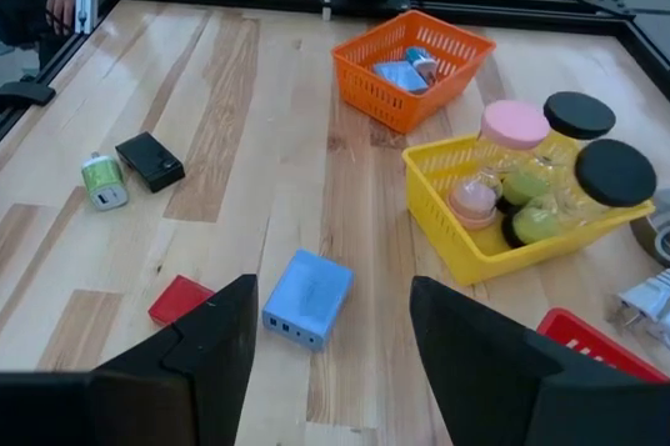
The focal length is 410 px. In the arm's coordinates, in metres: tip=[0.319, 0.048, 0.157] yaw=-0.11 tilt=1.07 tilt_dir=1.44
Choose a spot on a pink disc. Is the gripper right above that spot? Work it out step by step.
Pink disc: pixel (516, 121)
Spot straight below the gripper: (302, 442)
Offset right in the image ~ 0.143 m
Offset up in the image ~ 0.175 m
Image right, in the arm's axes = (cos(yaw), sin(yaw)) = (cos(-0.11), sin(-0.11)) = (0.994, -0.110)
Image up, in the arm's axes = (-sin(yaw), cos(yaw)) = (0.110, 0.994)
Move = offset right * image right + offset up * image up = 0.143 * (0.994, -0.110) + 0.175 * (0.110, 0.994) = (0.161, 0.158) m
Target = tip + move = (0.319, 0.048) + (0.161, 0.158) = (0.480, 0.206) m
Length of the move = sqrt(0.161**2 + 0.158**2) = 0.226 m
Lined up (within 0.02 m)? 0.226 >= 0.02, so no
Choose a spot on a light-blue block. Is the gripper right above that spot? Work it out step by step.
Light-blue block: pixel (306, 297)
Spot straight below the gripper: (302, 442)
Offset right in the image ~ 0.002 m
Offset up in the image ~ 0.082 m
Image right, in the arm's axes = (cos(yaw), sin(yaw)) = (cos(-0.11), sin(-0.11)) = (0.994, -0.110)
Image up, in the arm's axes = (-sin(yaw), cos(yaw)) = (0.110, 0.994)
Move = offset right * image right + offset up * image up = 0.002 * (0.994, -0.110) + 0.082 * (0.110, 0.994) = (0.011, 0.081) m
Target = tip + move = (0.319, 0.048) + (0.011, 0.081) = (0.330, 0.129) m
Length of the move = sqrt(0.011**2 + 0.081**2) = 0.082 m
Lined up (within 0.02 m)? 0.082 >= 0.02, so no
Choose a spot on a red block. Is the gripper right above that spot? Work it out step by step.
Red block: pixel (183, 300)
Spot straight below the gripper: (302, 442)
Offset right in the image ~ -0.082 m
Offset up in the image ~ 0.084 m
Image right, in the arm's axes = (cos(yaw), sin(yaw)) = (cos(-0.11), sin(-0.11)) = (0.994, -0.110)
Image up, in the arm's axes = (-sin(yaw), cos(yaw)) = (0.110, 0.994)
Move = offset right * image right + offset up * image up = -0.082 * (0.994, -0.110) + 0.084 * (0.110, 0.994) = (-0.072, 0.093) m
Target = tip + move = (0.319, 0.048) + (-0.072, 0.093) = (0.247, 0.141) m
Length of the move = sqrt((-0.072)**2 + 0.093**2) = 0.118 m
Lined up (within 0.02 m)? 0.118 >= 0.02, so no
